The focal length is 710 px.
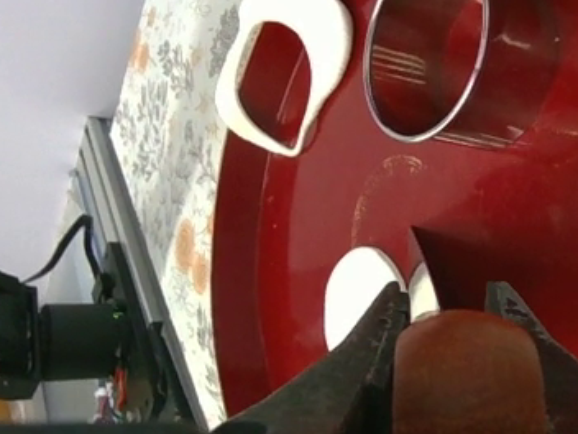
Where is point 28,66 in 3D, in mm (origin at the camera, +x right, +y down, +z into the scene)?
(-263, -157, 817)

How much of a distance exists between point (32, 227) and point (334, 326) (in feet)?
2.20

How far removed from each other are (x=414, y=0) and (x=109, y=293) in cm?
48.4

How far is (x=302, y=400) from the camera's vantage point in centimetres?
8.7

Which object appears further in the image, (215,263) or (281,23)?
(215,263)

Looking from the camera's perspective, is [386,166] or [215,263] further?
[215,263]

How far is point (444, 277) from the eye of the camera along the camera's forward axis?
27.8 centimetres

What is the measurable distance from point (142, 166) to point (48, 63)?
0.23 m

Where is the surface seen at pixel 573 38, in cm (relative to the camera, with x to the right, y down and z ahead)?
(9.5, -6.0, 22.5)

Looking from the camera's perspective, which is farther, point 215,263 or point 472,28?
point 215,263

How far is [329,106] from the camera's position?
367mm

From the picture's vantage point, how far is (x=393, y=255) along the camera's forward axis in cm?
31.2

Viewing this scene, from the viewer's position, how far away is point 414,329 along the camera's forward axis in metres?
0.10

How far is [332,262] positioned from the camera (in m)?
0.36

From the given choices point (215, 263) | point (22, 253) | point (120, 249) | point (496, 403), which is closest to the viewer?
point (496, 403)

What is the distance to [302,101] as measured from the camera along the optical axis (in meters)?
0.38

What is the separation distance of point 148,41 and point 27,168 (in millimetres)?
279

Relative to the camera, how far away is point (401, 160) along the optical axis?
1.021 feet

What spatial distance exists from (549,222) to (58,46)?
0.69 metres

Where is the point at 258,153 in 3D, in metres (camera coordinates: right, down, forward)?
(-0.015, -0.035, 0.409)

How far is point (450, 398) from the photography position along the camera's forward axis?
0.09 metres

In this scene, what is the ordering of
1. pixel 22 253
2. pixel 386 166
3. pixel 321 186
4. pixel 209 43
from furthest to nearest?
1. pixel 22 253
2. pixel 209 43
3. pixel 321 186
4. pixel 386 166

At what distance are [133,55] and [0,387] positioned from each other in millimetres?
320
